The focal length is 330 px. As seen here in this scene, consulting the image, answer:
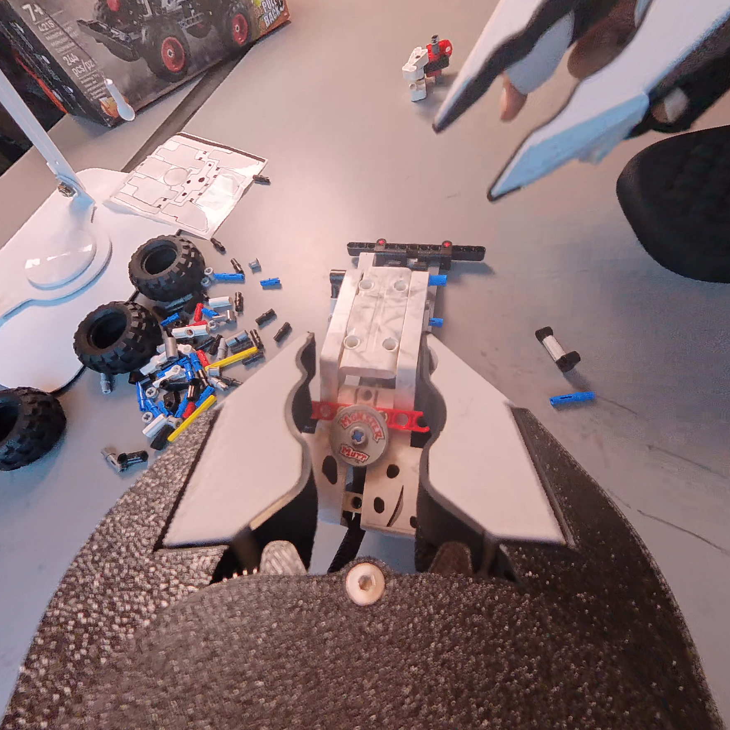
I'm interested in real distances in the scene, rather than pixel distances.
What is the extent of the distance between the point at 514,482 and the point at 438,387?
3.7 centimetres

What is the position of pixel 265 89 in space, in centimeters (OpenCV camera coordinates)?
(-11.1, -30.8, 38.5)

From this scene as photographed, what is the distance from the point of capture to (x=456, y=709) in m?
0.039

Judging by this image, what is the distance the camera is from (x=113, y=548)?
0.200 feet

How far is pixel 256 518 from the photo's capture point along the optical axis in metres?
0.065

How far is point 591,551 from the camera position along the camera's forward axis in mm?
59

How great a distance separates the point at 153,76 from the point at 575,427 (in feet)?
1.789

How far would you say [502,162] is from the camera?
287mm

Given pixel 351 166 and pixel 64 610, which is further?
pixel 351 166

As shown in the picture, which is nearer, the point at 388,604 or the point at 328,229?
the point at 388,604

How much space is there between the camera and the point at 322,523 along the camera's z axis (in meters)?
0.193

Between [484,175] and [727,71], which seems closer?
[727,71]

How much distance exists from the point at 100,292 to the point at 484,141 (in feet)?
1.176

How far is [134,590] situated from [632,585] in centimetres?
8.3

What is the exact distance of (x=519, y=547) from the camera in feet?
0.197

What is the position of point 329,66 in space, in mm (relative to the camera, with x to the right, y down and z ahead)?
(-39, -335, 385)

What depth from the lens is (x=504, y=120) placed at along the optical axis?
20.2cm
